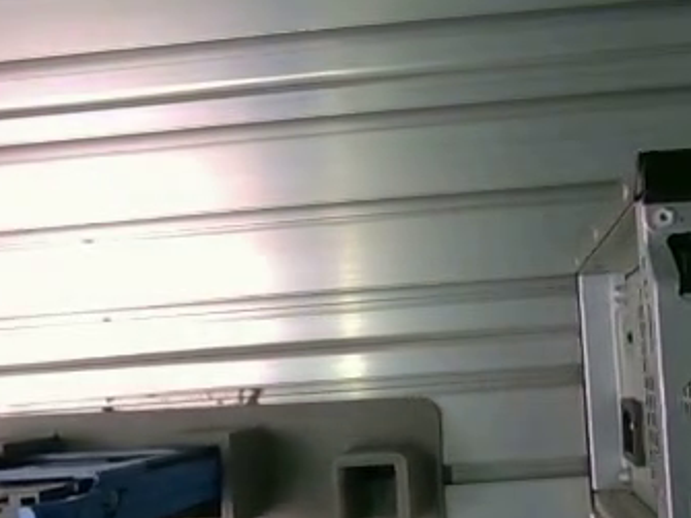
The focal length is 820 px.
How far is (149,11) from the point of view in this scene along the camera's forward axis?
402 millimetres

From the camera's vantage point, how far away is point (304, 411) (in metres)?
0.36

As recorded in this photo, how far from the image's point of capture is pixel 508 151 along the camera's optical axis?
361 mm

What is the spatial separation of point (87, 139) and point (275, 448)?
167mm

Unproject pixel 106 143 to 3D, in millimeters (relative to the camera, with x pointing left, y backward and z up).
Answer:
(108, -398, 52)

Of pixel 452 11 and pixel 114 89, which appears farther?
pixel 114 89

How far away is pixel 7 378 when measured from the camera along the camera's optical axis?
0.39 m

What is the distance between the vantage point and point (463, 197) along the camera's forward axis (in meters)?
0.36

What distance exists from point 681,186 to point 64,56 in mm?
315

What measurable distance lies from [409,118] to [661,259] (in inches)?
8.15

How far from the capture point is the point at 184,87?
1.292 feet

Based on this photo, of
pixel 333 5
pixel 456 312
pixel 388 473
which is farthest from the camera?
pixel 333 5

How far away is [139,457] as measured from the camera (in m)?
0.29

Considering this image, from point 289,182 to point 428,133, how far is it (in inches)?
2.59

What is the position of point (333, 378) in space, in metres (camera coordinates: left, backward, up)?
(0.005, -0.363, -0.053)

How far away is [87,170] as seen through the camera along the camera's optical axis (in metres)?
0.40

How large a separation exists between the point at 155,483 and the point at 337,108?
187 millimetres

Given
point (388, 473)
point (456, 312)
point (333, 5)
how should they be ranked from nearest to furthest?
point (388, 473) → point (456, 312) → point (333, 5)

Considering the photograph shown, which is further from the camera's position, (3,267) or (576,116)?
(3,267)

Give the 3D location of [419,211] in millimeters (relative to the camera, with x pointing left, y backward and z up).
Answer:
(-34, -365, 21)

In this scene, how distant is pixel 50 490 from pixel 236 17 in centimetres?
24.3

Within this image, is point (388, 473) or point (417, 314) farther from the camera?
point (417, 314)

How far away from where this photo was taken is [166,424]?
1.219 ft
